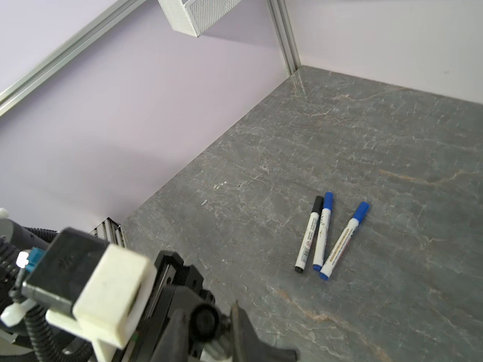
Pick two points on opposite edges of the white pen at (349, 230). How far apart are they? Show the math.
Physical size ≈ 13.9 cm
Opposite edges: (322, 278), (366, 202)
Apparent size = sqrt((366 - 322)^2 + (278 - 202)^2) = 88 px
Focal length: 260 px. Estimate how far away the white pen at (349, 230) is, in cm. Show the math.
Depth = focal length * physical size / apparent size = 260 * 13.9 / 88 = 41.1 cm
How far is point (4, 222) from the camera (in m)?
0.175
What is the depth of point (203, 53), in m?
0.675
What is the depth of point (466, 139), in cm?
41.6
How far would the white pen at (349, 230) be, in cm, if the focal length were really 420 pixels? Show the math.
Depth = focal length * physical size / apparent size = 420 * 13.9 / 88 = 66.3 cm
